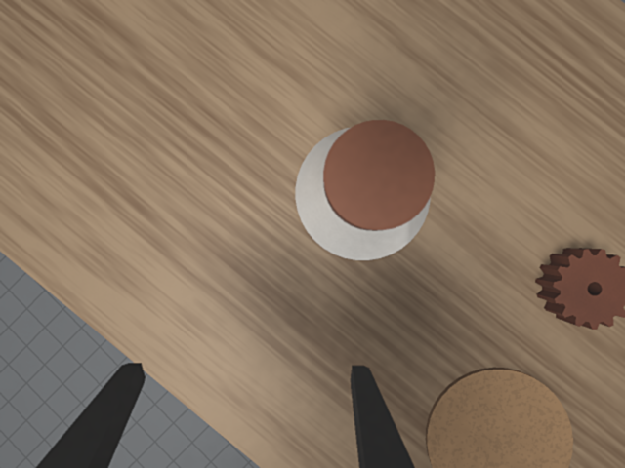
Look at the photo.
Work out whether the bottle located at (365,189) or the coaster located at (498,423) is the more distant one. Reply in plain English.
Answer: Comparing how far the bottle located at (365,189) and the coaster located at (498,423) are from the camera, the farther is the coaster.
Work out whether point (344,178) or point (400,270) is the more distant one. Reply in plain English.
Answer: Comparing how far point (344,178) and point (400,270) are from the camera, the farther is point (400,270).
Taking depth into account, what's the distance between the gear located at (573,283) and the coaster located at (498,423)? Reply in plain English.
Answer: distance from the gear located at (573,283) to the coaster located at (498,423) is roughly 10.0 cm
